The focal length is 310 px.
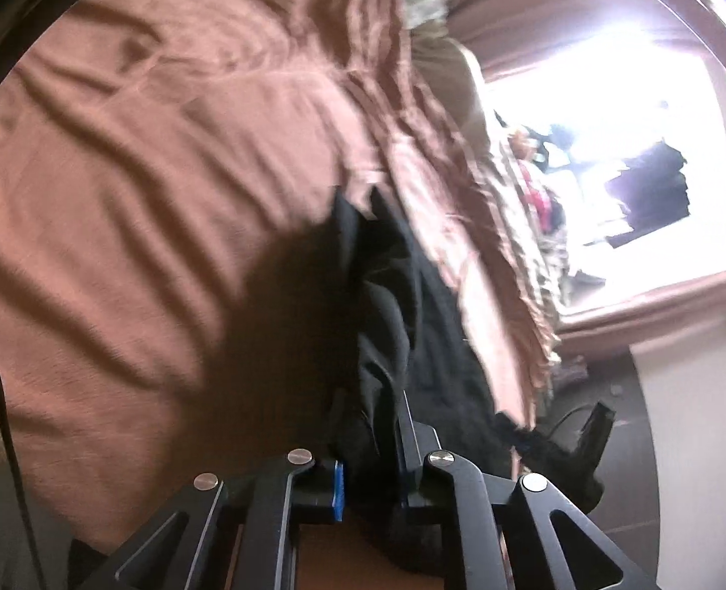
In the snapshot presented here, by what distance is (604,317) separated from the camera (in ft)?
4.866

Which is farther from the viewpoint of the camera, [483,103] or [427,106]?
[483,103]

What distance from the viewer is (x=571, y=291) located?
189.3 centimetres

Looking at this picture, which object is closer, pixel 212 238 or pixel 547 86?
pixel 212 238

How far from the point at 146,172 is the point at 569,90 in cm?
214.1

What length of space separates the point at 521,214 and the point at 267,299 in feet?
4.075

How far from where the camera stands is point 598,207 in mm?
1713

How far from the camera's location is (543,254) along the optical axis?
160.2 centimetres

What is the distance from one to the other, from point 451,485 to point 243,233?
20.0 centimetres

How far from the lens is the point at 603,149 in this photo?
4.900 ft

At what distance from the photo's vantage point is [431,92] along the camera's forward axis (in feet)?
2.612

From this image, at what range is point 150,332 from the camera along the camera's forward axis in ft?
0.435

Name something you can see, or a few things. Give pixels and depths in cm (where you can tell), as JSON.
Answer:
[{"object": "black trousers", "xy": [391, 321]}, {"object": "dark floor", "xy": [630, 471]}, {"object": "bed cover", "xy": [141, 196], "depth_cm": 14.4}, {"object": "cord", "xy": [565, 416]}]

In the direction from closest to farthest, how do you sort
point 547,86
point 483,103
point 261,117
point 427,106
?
1. point 261,117
2. point 427,106
3. point 483,103
4. point 547,86

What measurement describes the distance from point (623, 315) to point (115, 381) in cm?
218.7

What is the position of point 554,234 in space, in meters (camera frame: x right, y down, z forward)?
(1.170, -0.391, 1.601)

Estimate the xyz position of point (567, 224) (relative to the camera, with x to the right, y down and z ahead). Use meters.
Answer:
(1.297, -0.473, 1.612)

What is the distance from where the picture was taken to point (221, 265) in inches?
7.28
